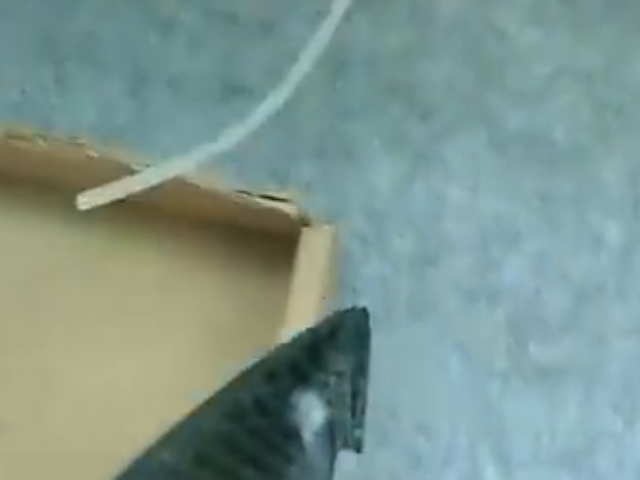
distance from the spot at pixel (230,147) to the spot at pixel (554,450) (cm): 10.6
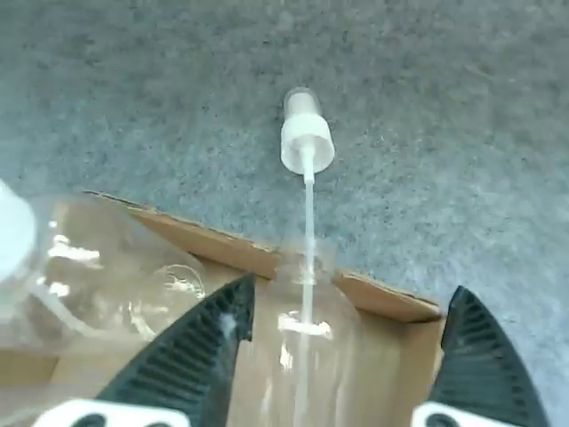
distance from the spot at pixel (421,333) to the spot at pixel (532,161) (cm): 10.0
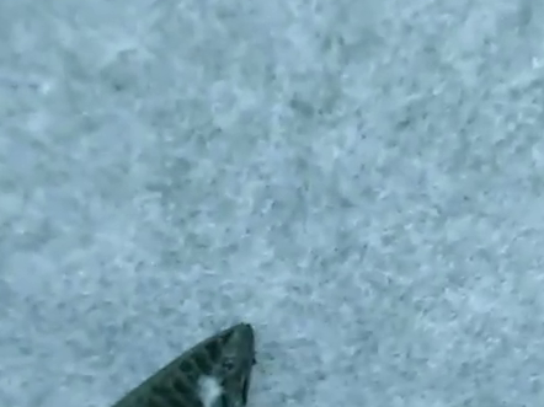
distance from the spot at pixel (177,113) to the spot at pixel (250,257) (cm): 3.2
